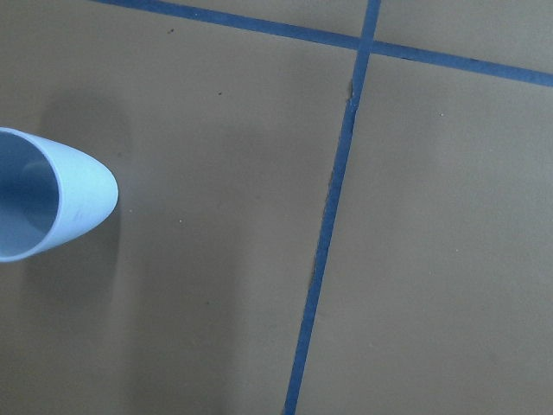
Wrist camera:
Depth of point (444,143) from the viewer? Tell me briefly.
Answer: Measured from the camera, point (444,143) is 32.5 centimeters away.
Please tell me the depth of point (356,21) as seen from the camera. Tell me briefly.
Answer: The camera is separated from point (356,21) by 32.1 centimeters.
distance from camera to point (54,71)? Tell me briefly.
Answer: Point (54,71) appears at a camera distance of 33.1 centimeters.
